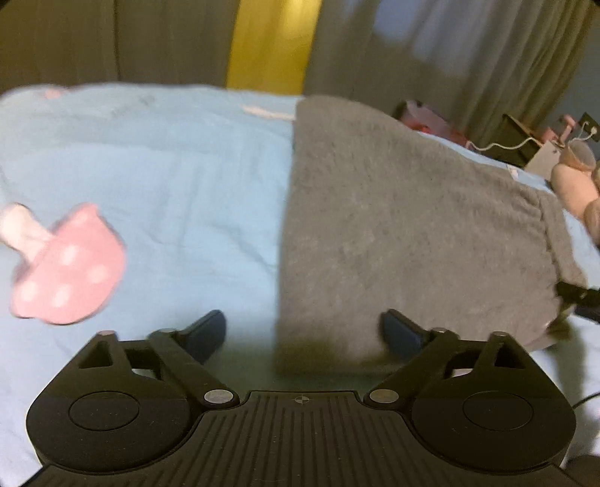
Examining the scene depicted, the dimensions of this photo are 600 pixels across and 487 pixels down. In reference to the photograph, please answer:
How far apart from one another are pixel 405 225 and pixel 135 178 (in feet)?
0.749

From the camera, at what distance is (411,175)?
0.241 meters

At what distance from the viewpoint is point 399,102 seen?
104.7 centimetres

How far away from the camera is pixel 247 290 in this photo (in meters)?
0.181

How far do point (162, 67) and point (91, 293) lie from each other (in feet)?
3.102

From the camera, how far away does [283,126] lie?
31.5 cm

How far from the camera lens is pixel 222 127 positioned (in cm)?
28.1

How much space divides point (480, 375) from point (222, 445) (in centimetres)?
6.8

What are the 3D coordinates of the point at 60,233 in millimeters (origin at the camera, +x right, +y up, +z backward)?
(-187, 12, -161)

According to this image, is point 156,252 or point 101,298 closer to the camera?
point 101,298

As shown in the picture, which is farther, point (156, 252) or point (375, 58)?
point (375, 58)

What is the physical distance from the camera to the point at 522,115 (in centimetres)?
101.0

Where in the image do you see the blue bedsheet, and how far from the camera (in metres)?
(169, 180), 0.219 metres

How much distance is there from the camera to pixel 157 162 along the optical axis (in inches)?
8.96

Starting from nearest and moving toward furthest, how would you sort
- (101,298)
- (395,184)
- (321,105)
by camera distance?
1. (101,298)
2. (395,184)
3. (321,105)

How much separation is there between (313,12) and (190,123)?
0.778 meters

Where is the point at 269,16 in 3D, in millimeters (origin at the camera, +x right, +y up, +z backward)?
(-99, 770, -693)

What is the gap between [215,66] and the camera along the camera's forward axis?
2.633 ft
